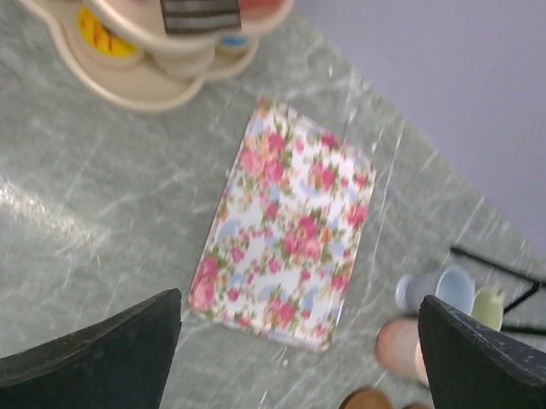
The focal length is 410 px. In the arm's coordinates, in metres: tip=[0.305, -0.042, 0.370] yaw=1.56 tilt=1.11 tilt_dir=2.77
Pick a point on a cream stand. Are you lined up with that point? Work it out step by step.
Cream stand: pixel (168, 75)
Where the gripper would land, going straight down: (121, 296)
Gap right in the image: about 0.031 m
Gap up in the image: about 0.256 m
Image right, in the arm's axes = (cos(yaw), sin(yaw)) = (cos(1.56), sin(1.56)) = (0.011, 1.000)
Image up, in the arm's axes = (-sin(yaw), cos(yaw)) = (-1.000, 0.011)
Move = gap right * image right + gap up * image up = 0.031 * (0.011, 1.000) + 0.256 * (-1.000, 0.011) = (-0.256, 0.034) m
New position = tip + move = (0.305, -0.042) + (-0.256, 0.034) = (0.049, -0.008) m
Distance to move = sqrt((-0.256)^2 + 0.034^2) = 0.258 m
Lined up (within 0.02 m)? 0.258 >= 0.02, so no
